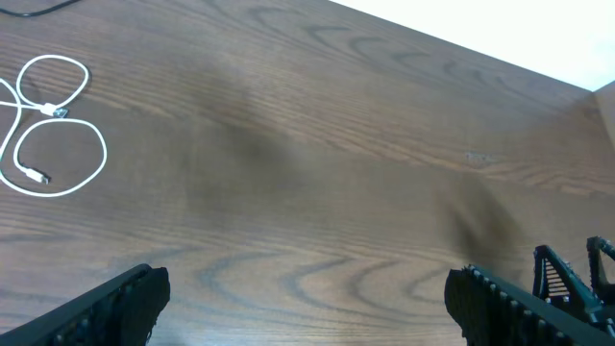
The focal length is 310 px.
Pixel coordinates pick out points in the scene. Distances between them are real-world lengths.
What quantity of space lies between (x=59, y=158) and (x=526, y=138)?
2.895ft

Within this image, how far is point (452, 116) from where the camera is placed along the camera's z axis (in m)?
0.659

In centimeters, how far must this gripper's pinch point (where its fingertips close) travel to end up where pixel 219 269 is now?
34.1

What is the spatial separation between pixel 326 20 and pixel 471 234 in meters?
0.498

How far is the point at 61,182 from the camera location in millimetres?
377

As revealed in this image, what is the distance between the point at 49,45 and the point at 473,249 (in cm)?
73.6

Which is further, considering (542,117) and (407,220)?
(542,117)

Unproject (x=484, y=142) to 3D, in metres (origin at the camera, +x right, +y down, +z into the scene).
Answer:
(0.375, -0.066, 0.665)

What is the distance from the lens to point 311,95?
552 mm

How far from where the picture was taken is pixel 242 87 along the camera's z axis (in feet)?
1.672

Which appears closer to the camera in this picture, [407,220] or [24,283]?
[24,283]

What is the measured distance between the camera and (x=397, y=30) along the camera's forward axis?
69.7 centimetres

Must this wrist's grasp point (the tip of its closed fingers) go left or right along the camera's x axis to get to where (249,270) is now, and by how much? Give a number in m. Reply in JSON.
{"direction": "left", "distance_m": 0.079}

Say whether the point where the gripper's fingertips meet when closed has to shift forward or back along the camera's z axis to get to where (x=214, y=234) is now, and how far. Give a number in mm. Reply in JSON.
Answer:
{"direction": "forward", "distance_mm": 321}

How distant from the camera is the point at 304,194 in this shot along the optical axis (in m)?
0.481

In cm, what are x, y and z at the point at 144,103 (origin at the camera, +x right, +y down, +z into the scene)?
(-23.7, -10.1, 44.6)

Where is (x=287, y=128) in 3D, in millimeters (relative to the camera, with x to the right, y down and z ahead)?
(-36, -74, 512)

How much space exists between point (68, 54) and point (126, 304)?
507 mm

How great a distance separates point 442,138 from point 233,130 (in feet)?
1.345

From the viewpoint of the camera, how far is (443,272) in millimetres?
517

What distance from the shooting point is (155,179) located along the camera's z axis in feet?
1.360

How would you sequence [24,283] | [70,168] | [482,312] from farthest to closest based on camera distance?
[70,168], [24,283], [482,312]

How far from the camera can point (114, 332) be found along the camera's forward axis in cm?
7.2

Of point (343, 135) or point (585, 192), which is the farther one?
point (585, 192)

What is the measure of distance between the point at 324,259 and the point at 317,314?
0.074 metres

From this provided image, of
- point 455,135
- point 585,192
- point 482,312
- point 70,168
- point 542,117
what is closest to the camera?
point 482,312

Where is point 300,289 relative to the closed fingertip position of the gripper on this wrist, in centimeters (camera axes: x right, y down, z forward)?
(-1.2, 12.6, 33.4)
